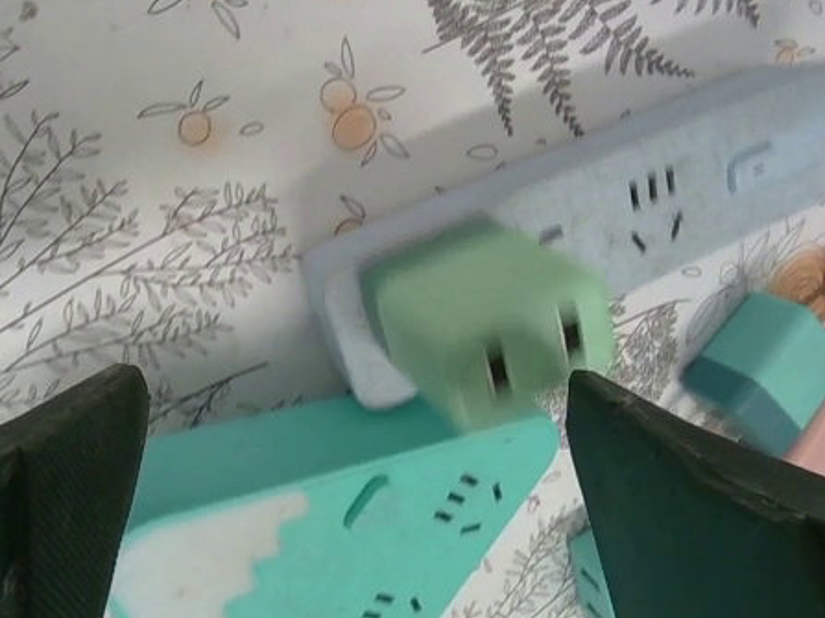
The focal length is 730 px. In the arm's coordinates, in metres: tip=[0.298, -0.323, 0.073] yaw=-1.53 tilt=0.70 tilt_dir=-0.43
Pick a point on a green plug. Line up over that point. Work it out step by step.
Green plug: pixel (484, 323)
Where the gripper would land: (278, 305)
Gap right in the picture ≈ 0.024 m
Gap up in the picture ≈ 0.013 m (measured parallel to the ground, though from here the point appears below the landing spot)
Picture right, in the arm's axes = (cos(yaw), sin(yaw)) = (cos(-1.53), sin(-1.53)) = (0.041, -0.999)
Picture up, in the arm's axes = (-sin(yaw), cos(yaw)) = (0.999, 0.041)
Move = gap right × picture right + gap up × picture up = 0.024 × (0.041, -0.999) + 0.013 × (0.999, 0.041) = (0.014, -0.023) m
Target = tip + move = (0.298, -0.323) + (0.014, -0.023) = (0.312, -0.346) m
Length of the move = √(0.014² + (-0.023)²) = 0.027 m
Already lined up (within 0.02 m)? 0.027 ≥ 0.02, so no
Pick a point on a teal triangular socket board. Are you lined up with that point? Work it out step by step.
Teal triangular socket board: pixel (336, 567)
Where the gripper would land: (278, 305)
Gap right in the picture ≈ 0.004 m
Gap up in the picture ≈ -0.062 m
Picture right, in the arm's axes = (cos(yaw), sin(yaw)) = (cos(-1.53), sin(-1.53)) = (0.041, -0.999)
Picture up, in the arm's axes = (-sin(yaw), cos(yaw)) = (0.999, 0.041)
Move = gap right × picture right + gap up × picture up = 0.004 × (0.041, -0.999) + (-0.062) × (0.999, 0.041) = (-0.062, -0.007) m
Target = tip + move = (0.298, -0.323) + (-0.062, -0.007) = (0.236, -0.330) m
Length of the move = √((-0.062)² + (-0.007)²) = 0.062 m
Lined up (within 0.02 m)? 0.062 ≥ 0.02, so no
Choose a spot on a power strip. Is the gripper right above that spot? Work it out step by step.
Power strip: pixel (650, 198)
Where the gripper would land: (278, 305)
Gap right in the picture ≈ 0.102 m
Gap up in the picture ≈ 0.029 m
Picture right, in the arm's axes = (cos(yaw), sin(yaw)) = (cos(-1.53), sin(-1.53)) = (0.041, -0.999)
Picture up, in the arm's axes = (-sin(yaw), cos(yaw)) = (0.999, 0.041)
Move = gap right × picture right + gap up × picture up = 0.102 × (0.041, -0.999) + 0.029 × (0.999, 0.041) = (0.033, -0.101) m
Target = tip + move = (0.298, -0.323) + (0.033, -0.101) = (0.331, -0.424) m
Length of the move = √(0.033² + (-0.101)²) = 0.106 m
Lined up (within 0.02 m)? 0.106 ≥ 0.02, so no
